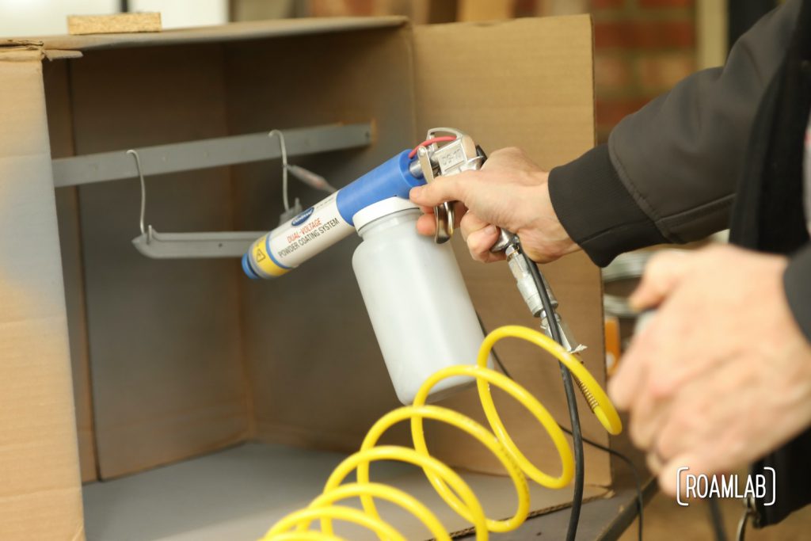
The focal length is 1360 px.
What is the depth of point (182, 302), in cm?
163.6
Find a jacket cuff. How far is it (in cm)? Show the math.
Location: (599, 207)
Edge pixels: (565, 165), (632, 248)
Span in the image = √((632 - 565)² + (248 - 165)²) = 107 px
True span ≈ 9.5 cm
Distance = focal length · true span / span in the image = 1360 · 9.5 / 107 = 120.7 cm
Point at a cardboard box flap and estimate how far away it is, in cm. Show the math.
Location: (553, 132)
Edge pixels: (504, 22), (543, 466)
Span in the image = √((543 - 504)² + (466 - 22)²) = 446 px
True span ≈ 45.3 cm
Distance = focal length · true span / span in the image = 1360 · 45.3 / 446 = 138.1 cm
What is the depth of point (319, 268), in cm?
160.0
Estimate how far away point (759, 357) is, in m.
0.911
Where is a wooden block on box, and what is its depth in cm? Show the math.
Location: (113, 24)
Edge pixels: (67, 25), (160, 21)
Span in the image = √((160 - 67)² + (25 - 21)²) = 93 px
True span ≈ 8.8 cm
Distance = focal length · true span / span in the image = 1360 · 8.8 / 93 = 128.7 cm
